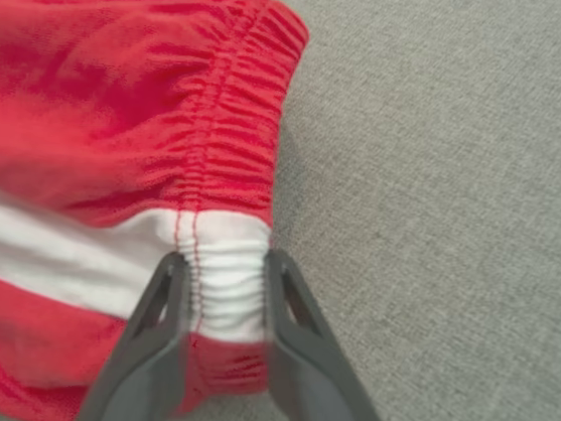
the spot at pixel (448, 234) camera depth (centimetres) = 13.6
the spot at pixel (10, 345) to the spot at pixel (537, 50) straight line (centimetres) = 19.3
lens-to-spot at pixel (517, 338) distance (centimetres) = 11.8
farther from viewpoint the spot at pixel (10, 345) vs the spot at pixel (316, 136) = spot at pixel (316, 136)
